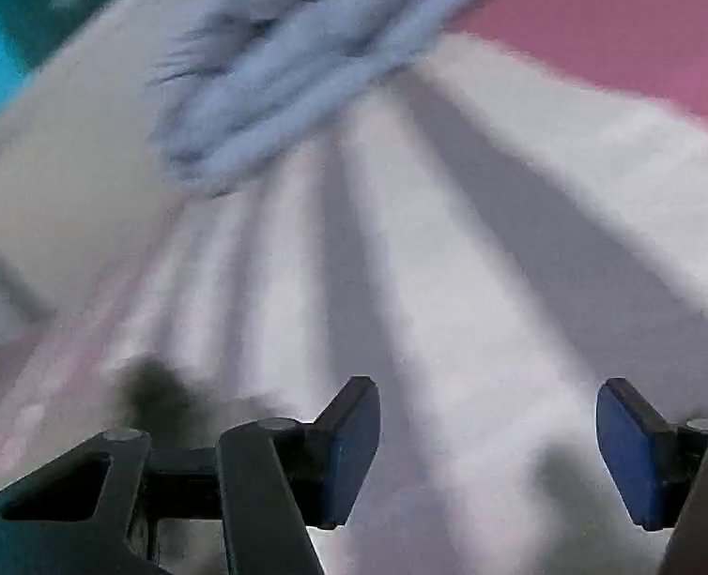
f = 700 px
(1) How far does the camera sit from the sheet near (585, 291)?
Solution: ~24.8 centimetres
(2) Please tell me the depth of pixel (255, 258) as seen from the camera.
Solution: ~59.0 centimetres
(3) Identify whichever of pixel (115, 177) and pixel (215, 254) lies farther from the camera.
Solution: Pixel (115, 177)
